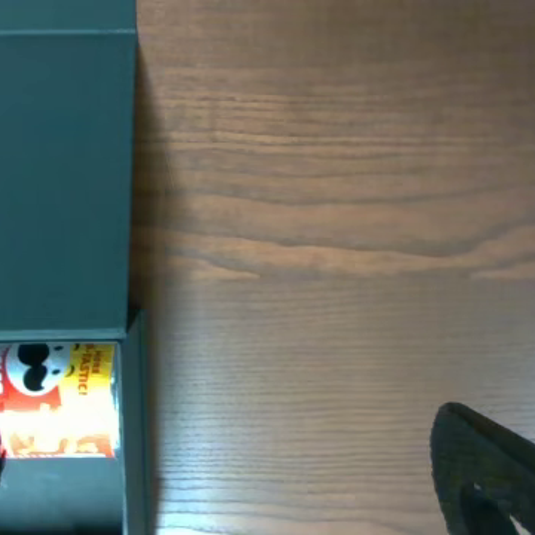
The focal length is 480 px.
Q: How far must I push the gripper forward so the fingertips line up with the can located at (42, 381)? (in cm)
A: Along the tool axis, the can located at (42, 381) sits beyond the tool tip by 12.1 centimeters.
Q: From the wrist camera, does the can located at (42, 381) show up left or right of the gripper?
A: Compared with the jaws, the can located at (42, 381) is off to the left.
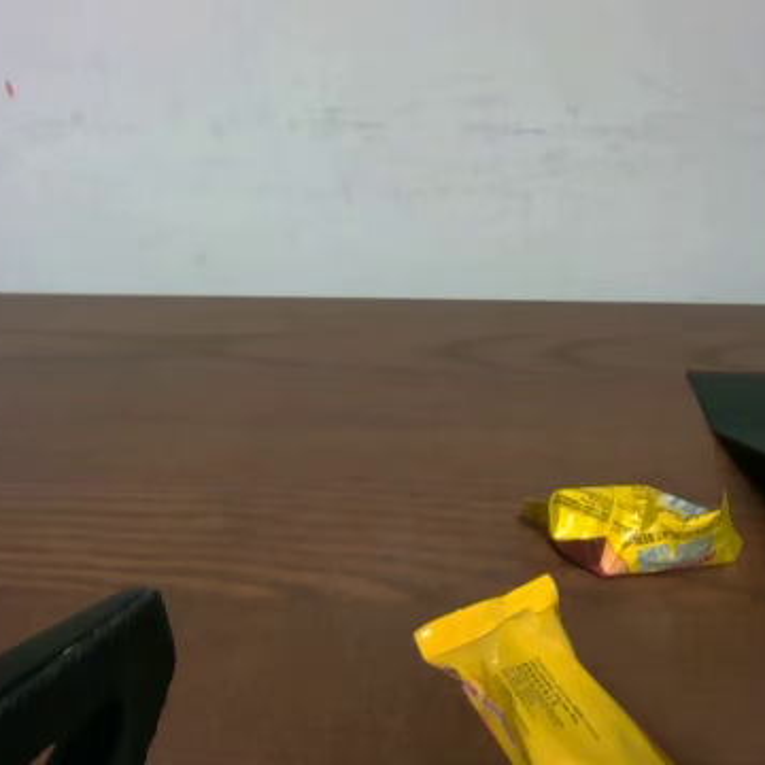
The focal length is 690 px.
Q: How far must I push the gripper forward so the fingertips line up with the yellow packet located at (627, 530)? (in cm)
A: Along the tool axis, the yellow packet located at (627, 530) sits beyond the tool tip by 19.5 centimeters.
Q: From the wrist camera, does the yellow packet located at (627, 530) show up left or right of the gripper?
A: Compared with the jaws, the yellow packet located at (627, 530) is off to the right.
